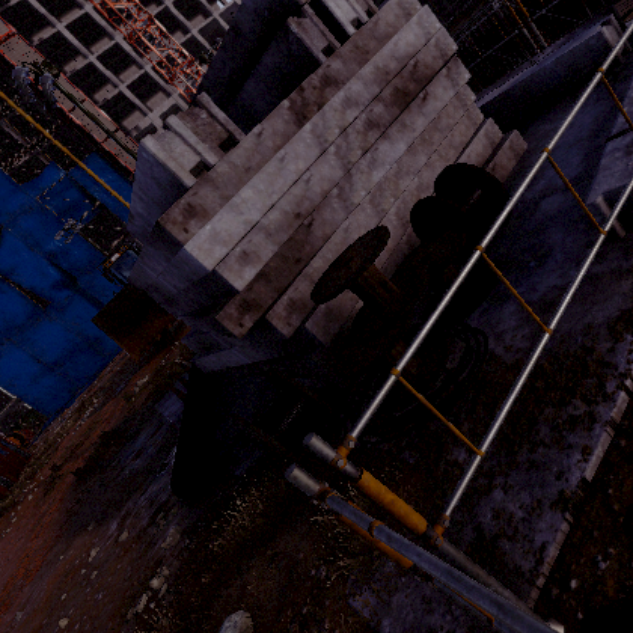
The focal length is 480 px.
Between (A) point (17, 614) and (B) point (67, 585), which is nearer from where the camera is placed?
(B) point (67, 585)

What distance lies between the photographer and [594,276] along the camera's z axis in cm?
320

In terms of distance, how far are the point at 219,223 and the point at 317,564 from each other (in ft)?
9.41

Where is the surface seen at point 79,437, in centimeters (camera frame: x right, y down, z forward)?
(-932, 484, 2070)

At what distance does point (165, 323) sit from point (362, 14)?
1761 centimetres

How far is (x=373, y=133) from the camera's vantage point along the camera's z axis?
5.06 metres

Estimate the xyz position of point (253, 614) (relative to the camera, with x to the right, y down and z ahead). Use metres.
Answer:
(-0.41, 2.06, 3.42)

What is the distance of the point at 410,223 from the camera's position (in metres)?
5.29

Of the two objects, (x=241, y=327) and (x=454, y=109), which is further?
(x=454, y=109)

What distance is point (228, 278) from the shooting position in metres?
4.38

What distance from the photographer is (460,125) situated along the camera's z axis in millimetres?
5941

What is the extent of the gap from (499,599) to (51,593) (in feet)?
28.3

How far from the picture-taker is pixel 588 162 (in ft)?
14.6

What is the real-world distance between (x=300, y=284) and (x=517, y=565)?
10.1 ft

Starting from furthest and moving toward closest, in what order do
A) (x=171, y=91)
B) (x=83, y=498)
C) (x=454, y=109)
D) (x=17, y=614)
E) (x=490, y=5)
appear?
1. (x=171, y=91)
2. (x=490, y=5)
3. (x=83, y=498)
4. (x=17, y=614)
5. (x=454, y=109)

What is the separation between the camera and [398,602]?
261 cm

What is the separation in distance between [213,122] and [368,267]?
2.10m

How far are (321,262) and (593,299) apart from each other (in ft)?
8.26

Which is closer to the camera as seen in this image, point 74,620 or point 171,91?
point 74,620

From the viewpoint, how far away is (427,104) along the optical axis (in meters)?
5.22

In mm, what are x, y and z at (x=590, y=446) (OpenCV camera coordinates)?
(1409, 668, 2316)

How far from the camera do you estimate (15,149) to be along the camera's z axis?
58141mm

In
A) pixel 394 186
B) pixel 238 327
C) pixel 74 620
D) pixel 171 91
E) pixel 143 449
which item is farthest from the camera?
pixel 171 91
